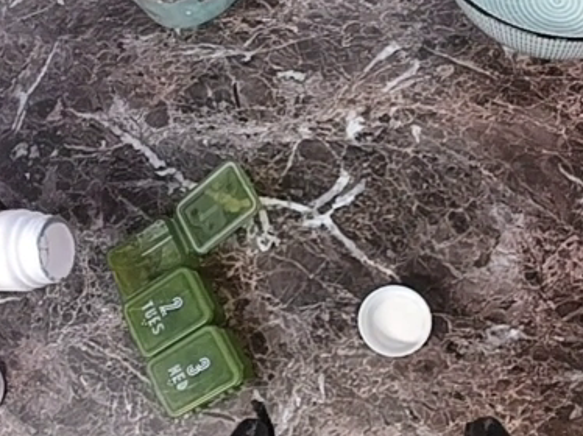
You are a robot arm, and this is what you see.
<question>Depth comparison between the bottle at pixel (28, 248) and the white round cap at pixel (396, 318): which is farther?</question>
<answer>The white round cap.</answer>
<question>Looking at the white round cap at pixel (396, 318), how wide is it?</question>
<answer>30 millimeters.</answer>
